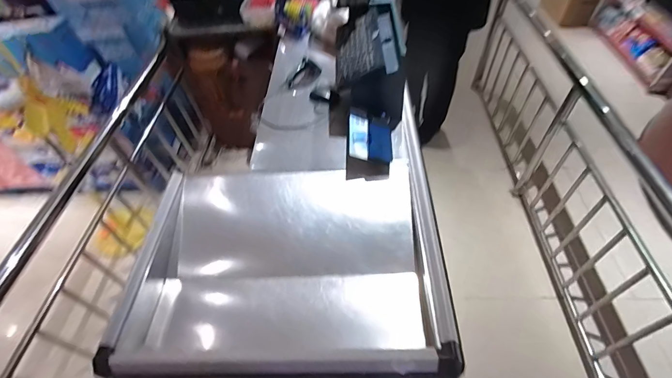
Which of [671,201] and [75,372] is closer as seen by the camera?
[671,201]

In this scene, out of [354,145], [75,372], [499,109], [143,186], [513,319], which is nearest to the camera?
[354,145]

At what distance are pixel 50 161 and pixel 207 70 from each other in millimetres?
1124

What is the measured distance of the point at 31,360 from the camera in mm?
1553

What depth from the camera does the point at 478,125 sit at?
230.5 cm

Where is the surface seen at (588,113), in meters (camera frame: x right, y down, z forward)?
(1.080, -0.324, 1.469)

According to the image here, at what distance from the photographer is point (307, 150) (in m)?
1.138

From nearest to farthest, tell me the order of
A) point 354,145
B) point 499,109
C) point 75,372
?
point 354,145 < point 75,372 < point 499,109

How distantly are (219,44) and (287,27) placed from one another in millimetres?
434

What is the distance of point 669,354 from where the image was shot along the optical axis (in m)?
1.362

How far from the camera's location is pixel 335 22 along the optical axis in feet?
5.021

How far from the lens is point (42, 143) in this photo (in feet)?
6.303

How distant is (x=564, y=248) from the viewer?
1638 millimetres

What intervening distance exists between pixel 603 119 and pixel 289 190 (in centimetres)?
132.5

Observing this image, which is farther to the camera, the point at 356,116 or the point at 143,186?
the point at 143,186

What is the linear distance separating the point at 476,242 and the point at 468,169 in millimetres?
504

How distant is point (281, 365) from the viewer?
2.338ft

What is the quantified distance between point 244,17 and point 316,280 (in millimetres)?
1487

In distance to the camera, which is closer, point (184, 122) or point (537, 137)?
point (537, 137)

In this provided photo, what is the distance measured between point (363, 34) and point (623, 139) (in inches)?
41.87

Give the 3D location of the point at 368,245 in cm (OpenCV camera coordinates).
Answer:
(9.2, 16.1, 97.0)

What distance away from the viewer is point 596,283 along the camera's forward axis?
148.8cm

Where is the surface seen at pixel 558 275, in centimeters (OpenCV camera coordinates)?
(103.6, 39.9, 159.6)
